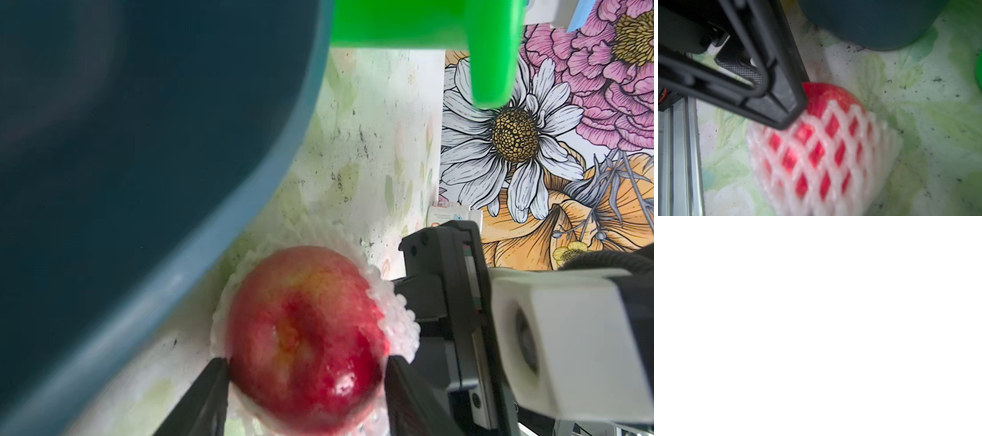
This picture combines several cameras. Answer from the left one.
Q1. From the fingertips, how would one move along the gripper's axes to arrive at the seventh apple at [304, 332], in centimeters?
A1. Left 0.2 cm; up 1.1 cm; forward 0.6 cm.

